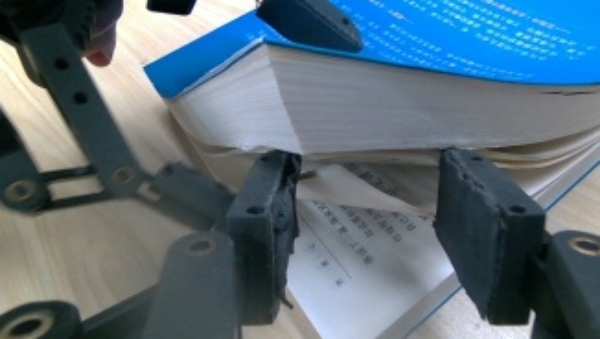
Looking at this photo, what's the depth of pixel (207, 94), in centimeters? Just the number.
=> 12.1
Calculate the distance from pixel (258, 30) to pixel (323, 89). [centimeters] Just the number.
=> 12.3
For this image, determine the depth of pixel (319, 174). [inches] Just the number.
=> 4.7
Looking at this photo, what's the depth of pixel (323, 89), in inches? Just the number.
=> 3.5
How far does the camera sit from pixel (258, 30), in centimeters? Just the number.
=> 19.8
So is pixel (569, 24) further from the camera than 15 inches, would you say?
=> Nope.
